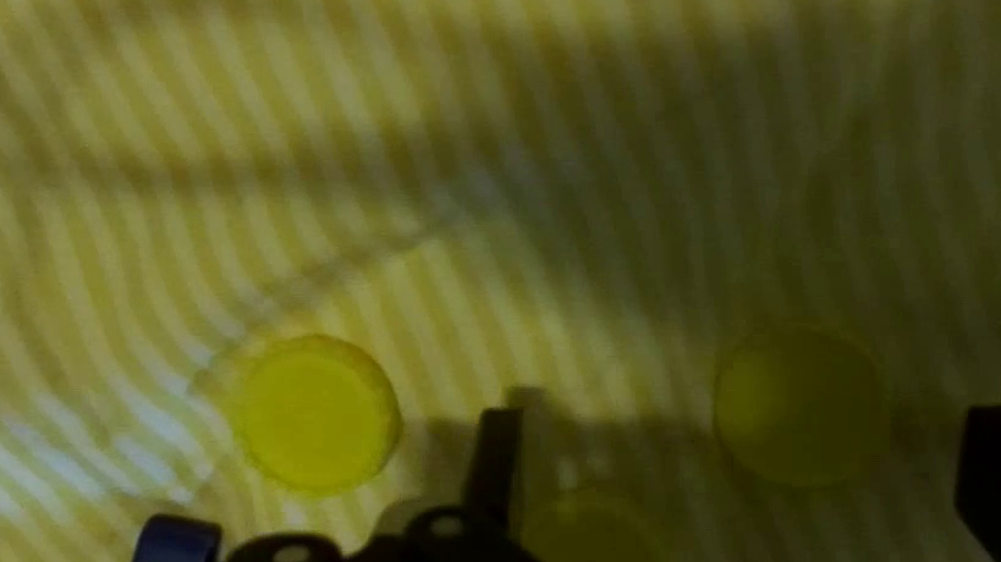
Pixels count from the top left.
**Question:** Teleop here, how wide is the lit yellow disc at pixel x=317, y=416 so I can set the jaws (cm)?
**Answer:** 3.4

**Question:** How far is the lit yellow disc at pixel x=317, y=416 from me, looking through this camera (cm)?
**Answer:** 17.5

